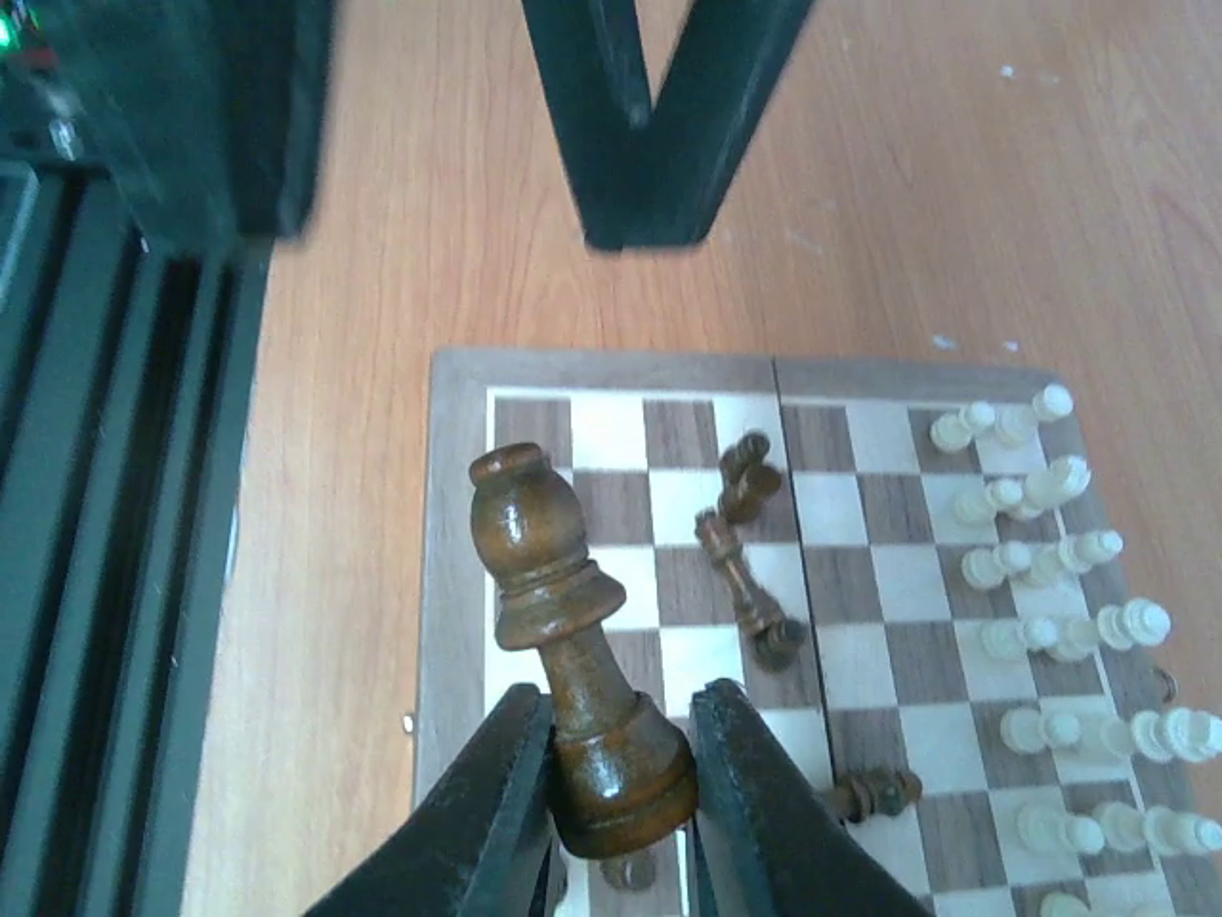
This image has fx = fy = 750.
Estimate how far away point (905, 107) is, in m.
0.44
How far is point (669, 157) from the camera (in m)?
0.09
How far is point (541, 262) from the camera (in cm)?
35.2
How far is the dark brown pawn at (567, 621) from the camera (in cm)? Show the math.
Actual size ≈ 4.3 cm
Opposite edges: (509, 445), (642, 846)
Size in pixels = sqrt((642 - 509)^2 + (846 - 445)^2) = 422 px
Depth = focal length * actual size / size in pixels = 750 * 4.3 / 422 = 7.6 cm
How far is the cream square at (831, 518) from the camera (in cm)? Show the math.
Actual size ≈ 2.9 cm
Opposite edges: (825, 474), (835, 544)
Size in pixels = sqrt((835 - 825)^2 + (544 - 474)^2) = 71 px
Depth = focal length * actual size / size in pixels = 750 * 2.9 / 71 = 30.6 cm
